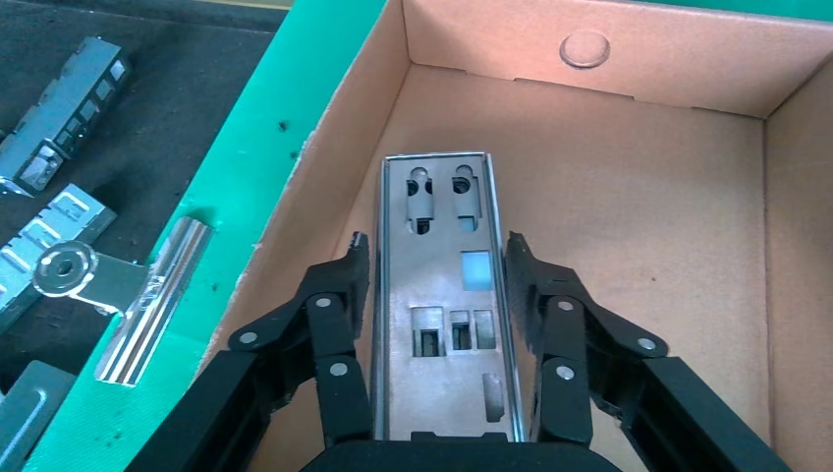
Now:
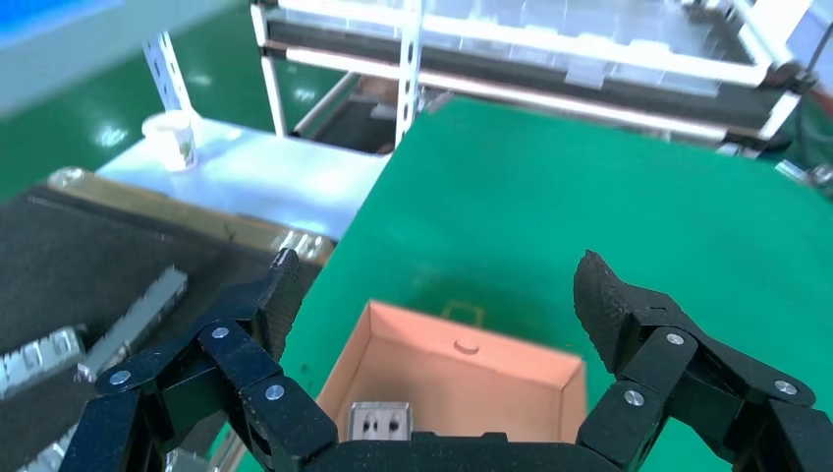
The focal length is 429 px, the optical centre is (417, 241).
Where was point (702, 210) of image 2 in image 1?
out of view
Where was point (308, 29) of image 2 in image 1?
out of view
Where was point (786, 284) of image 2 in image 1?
out of view
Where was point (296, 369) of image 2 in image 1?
[270, 130]
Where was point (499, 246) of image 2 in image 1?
out of view
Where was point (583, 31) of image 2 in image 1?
out of view
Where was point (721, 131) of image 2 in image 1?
out of view
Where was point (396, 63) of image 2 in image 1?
out of view
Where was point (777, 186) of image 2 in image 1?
out of view
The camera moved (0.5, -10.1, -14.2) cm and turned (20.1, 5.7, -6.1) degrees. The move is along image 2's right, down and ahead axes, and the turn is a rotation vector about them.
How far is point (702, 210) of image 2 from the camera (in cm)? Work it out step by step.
Match in image 1: out of view, so can't triangulate
Depth ≈ 54.6 cm
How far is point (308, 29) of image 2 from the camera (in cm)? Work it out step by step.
Match in image 1: out of view, so can't triangulate
Depth ≈ 96.6 cm
